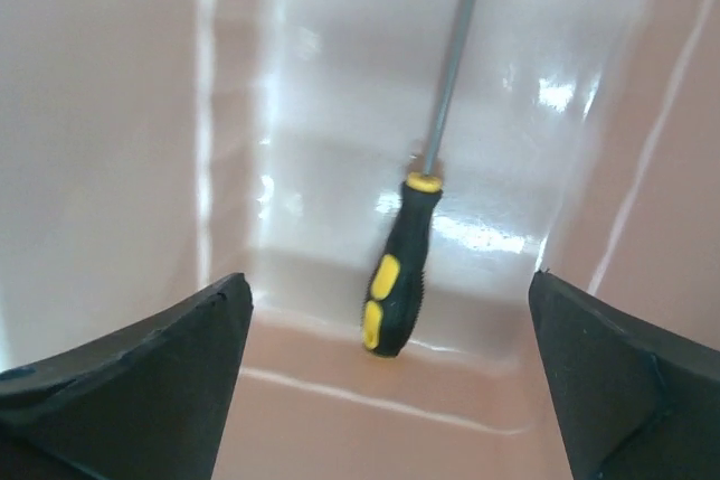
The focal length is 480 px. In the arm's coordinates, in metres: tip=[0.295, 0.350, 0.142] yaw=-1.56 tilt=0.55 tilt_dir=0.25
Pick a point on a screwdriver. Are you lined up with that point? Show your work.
Screwdriver: pixel (394, 291)
Spot straight below the gripper: (425, 188)
Gap right in the picture ≈ -0.016 m
Gap up in the picture ≈ -0.057 m
Picture right, in the arm's axes = (cos(yaw), sin(yaw)) = (cos(-1.56), sin(-1.56)) = (0.011, -1.000)
Picture up, in the arm's axes = (-sin(yaw), cos(yaw)) = (1.000, 0.011)
Move = gap right × picture right + gap up × picture up = -0.016 × (0.011, -1.000) + (-0.057) × (1.000, 0.011) = (-0.057, 0.015) m
Goal = tip + move = (0.295, 0.350) + (-0.057, 0.015) = (0.238, 0.365) m
Length of the move = √((-0.057)² + 0.015²) = 0.059 m
Lined up (within 0.02 m)? 0.059 ≥ 0.02, so no
